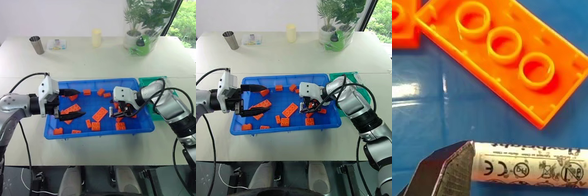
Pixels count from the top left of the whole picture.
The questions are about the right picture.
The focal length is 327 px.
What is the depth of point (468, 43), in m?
0.12
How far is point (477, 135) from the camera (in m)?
0.12
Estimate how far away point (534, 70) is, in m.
0.12
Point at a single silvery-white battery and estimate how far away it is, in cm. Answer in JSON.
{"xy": [540, 167], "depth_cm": 11.3}
